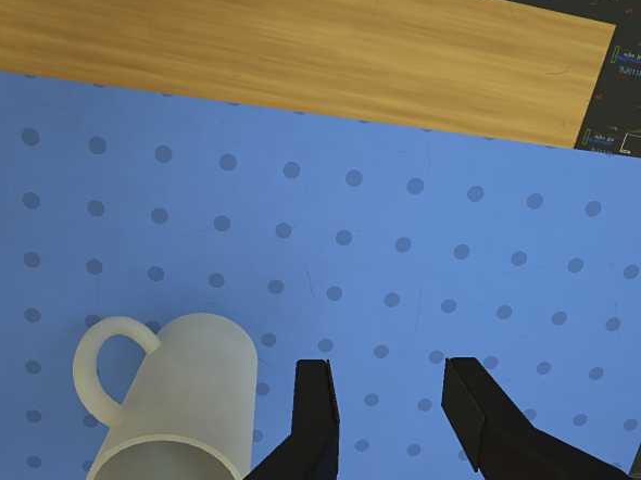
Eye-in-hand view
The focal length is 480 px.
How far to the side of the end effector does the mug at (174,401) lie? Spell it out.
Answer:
left seventy-seven millimetres
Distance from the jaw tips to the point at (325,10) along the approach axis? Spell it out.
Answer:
one hundred sixty-six millimetres
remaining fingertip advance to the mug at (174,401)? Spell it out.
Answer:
seventy-eight millimetres
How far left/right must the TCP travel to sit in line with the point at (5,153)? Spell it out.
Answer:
left one hundred eighty-four millimetres
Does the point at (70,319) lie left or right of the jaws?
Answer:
left
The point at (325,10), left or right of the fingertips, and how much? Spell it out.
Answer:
left three millimetres
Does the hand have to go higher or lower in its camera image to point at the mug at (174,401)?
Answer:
down
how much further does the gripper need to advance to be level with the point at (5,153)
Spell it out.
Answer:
one hundred sixty-five millimetres
